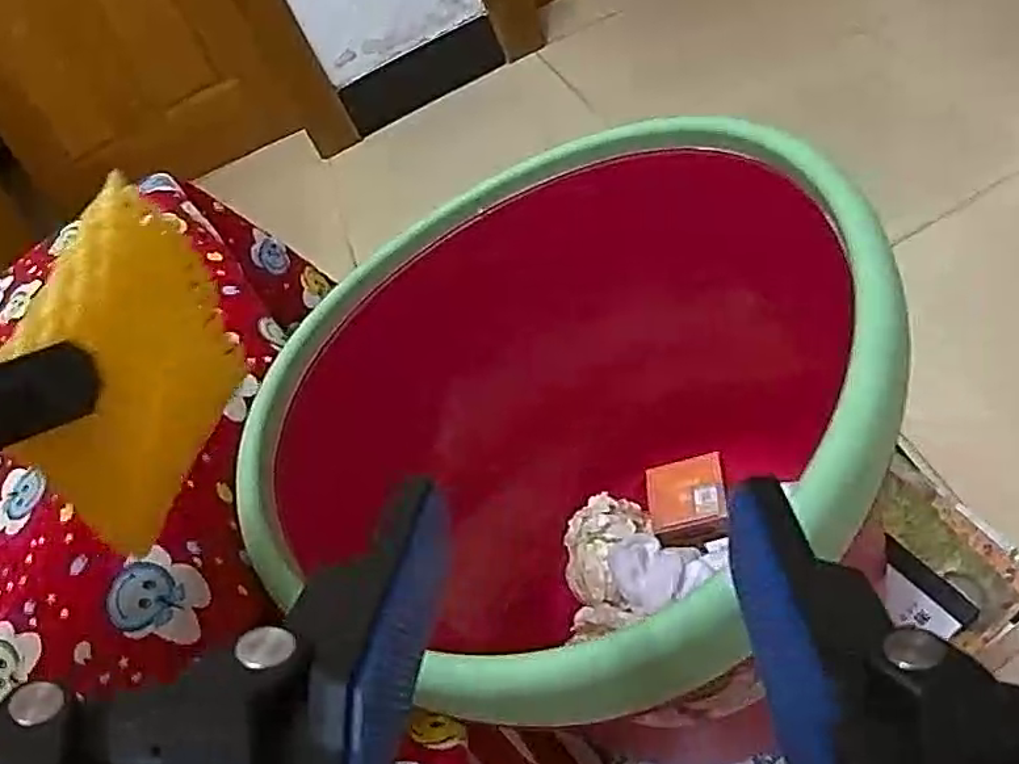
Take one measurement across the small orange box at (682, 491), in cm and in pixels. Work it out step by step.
Actual size ~ 4.8 cm
Edges: (675, 462), (696, 544)
Size in pixels = sqrt((696 - 675)**2 + (544 - 462)**2) = 85 px
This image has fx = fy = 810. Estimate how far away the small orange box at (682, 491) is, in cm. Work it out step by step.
Distance = focal length * actual size / size in pixels = 810 * 4.8 / 85 = 45.7 cm
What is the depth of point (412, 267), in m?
0.36
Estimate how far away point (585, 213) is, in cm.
36.8
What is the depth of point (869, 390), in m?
0.21
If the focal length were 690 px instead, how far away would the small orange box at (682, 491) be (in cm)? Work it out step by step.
Distance = focal length * actual size / size in pixels = 690 * 4.8 / 85 = 39.0 cm
